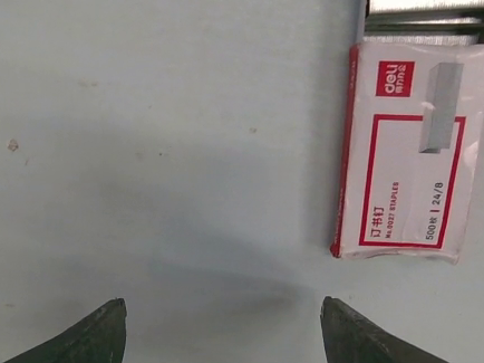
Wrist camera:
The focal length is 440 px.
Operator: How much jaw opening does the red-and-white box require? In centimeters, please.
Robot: 3.9 cm
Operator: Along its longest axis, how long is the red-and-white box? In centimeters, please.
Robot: 6.3 cm
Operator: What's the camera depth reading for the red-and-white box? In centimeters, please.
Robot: 12.5 cm
